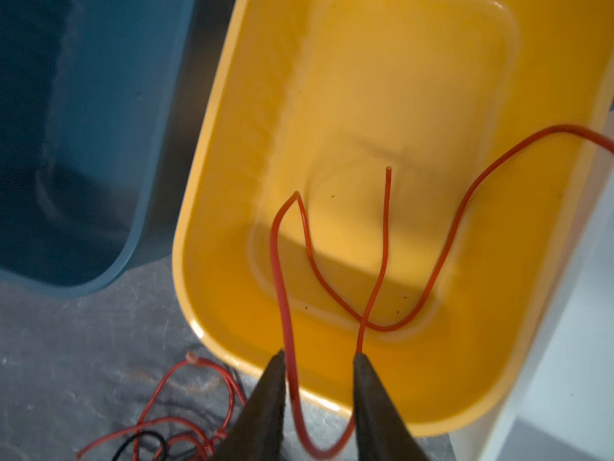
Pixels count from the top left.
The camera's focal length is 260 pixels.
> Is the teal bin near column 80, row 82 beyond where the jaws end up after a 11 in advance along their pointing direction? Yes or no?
no
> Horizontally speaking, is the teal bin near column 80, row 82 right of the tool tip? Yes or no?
no
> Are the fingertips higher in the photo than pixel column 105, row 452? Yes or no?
yes
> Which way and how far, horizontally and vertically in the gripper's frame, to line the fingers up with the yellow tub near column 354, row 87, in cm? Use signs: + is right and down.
(2.6, -8.5)
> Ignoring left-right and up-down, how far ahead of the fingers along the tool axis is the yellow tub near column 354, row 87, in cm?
13.3
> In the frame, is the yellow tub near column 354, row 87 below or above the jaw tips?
above
